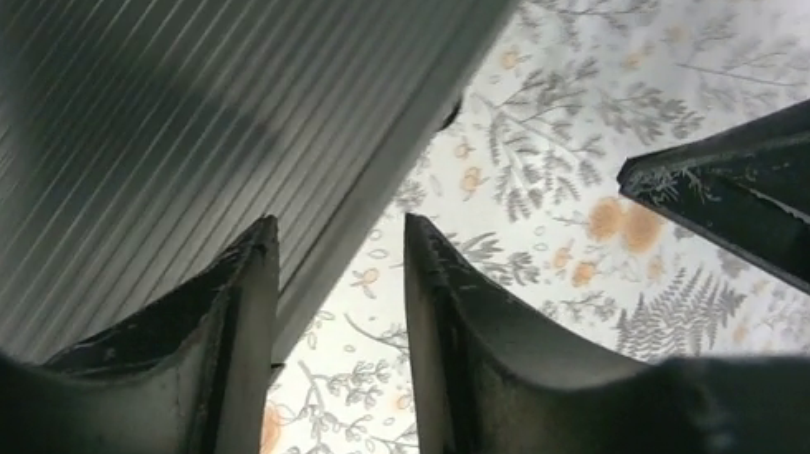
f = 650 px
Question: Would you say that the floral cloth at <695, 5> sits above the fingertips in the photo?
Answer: Yes.

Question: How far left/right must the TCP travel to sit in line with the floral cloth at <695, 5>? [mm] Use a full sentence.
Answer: For the fingers to line up with the floral cloth at <695, 5>, the hand should shift 223 mm right.

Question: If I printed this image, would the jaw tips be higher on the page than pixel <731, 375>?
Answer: Yes.

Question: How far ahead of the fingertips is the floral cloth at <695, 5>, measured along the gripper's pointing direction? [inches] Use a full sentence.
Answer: To be level with the floral cloth at <695, 5>, the gripper must still advance 10 in.

